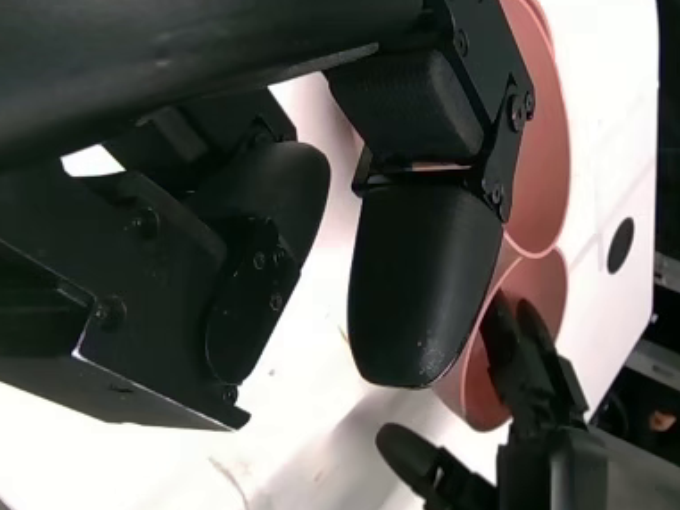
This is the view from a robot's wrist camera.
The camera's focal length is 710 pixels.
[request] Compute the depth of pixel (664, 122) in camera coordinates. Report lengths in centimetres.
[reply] Roughly 96.2 cm from the viewpoint.
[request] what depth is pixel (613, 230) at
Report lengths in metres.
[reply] It's roughly 0.644 m from the lens.
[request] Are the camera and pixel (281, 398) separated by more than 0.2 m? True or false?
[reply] True.
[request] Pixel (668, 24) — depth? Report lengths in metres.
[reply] 0.862 m.
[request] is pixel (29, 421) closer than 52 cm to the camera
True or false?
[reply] True.
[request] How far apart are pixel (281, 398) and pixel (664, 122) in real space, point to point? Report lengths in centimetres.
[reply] I'd say 81.9 cm.
